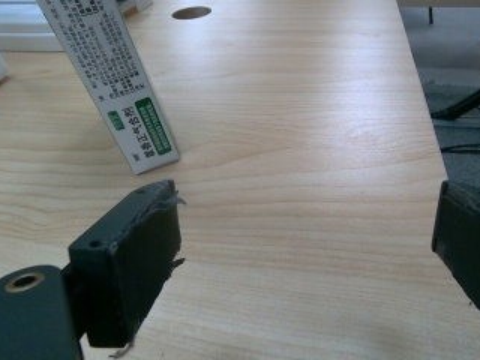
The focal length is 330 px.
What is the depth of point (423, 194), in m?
0.168
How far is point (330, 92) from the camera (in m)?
0.247
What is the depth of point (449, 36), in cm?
182.0
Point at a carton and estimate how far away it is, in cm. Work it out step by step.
Pixel: (108, 83)
Opposite edges: (88, 90), (141, 63)
Size in pixels = sqrt((141 - 88)^2 + (90 - 63)^2) = 59 px
True size ≈ 2.8 cm
Depth = focal length * true size / size in pixels = 330 * 2.8 / 59 = 15.7 cm
